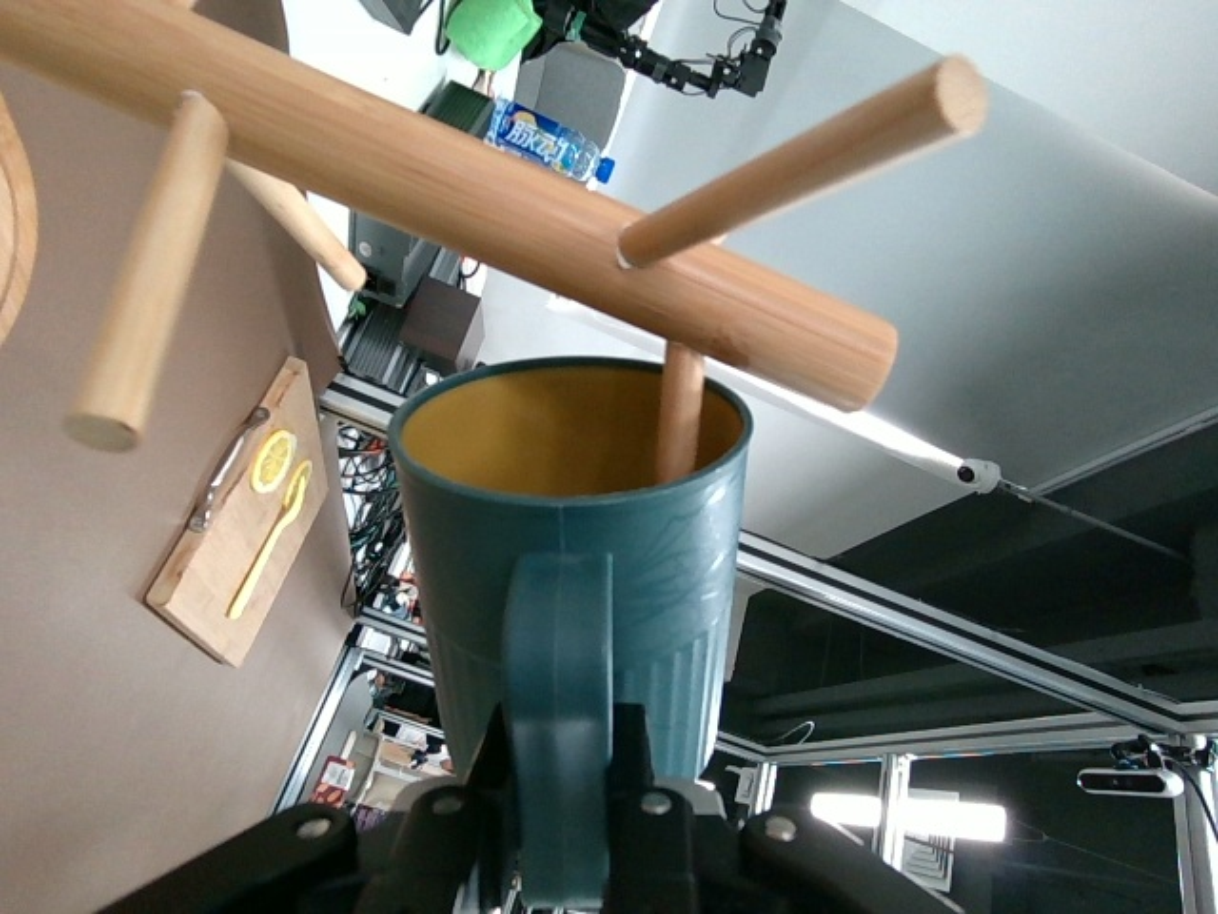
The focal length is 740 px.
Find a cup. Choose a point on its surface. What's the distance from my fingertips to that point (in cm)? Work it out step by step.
Where the fingertips would meet: at (568, 744), depth ≈ 16.4 cm
Cup: at (535, 503), depth ≈ 12.6 cm
Ahead = object depth - fingertip depth = 12.6 - 16.4 = -3.8 cm
Right of the fingertips ≈ -0.3 cm
Down from the fingertips ≈ -5.6 cm
Total distance = √(ahead² + right² + down²) = √((-3.8)² + (-0.3)² + (-5.6)²) = 6.8 cm
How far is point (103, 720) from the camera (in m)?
0.565
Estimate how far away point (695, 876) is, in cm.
9.5
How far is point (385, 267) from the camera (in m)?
0.750
